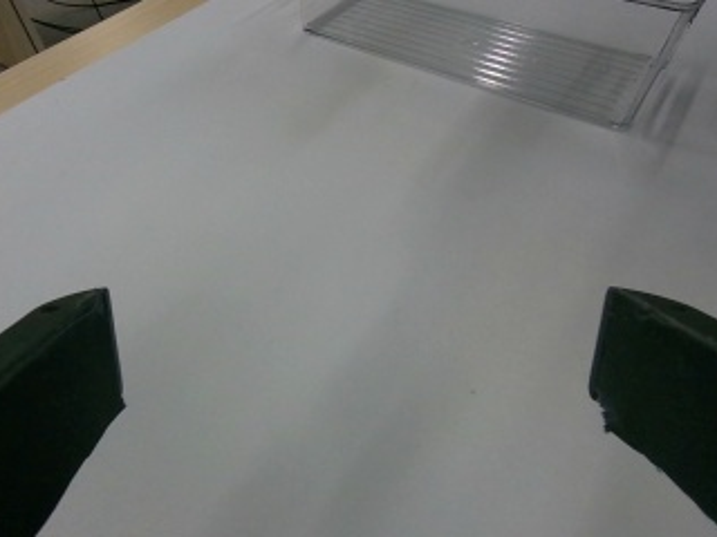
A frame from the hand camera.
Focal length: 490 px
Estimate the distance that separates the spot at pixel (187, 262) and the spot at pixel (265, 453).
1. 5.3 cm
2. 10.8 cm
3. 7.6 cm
2
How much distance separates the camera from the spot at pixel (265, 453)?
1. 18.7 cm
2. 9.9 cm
1
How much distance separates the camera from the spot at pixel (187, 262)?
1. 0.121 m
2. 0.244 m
2
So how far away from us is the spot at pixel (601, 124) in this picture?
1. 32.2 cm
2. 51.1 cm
1
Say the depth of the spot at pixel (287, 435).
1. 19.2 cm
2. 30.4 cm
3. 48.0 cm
1
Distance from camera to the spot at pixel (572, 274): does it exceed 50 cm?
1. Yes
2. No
2
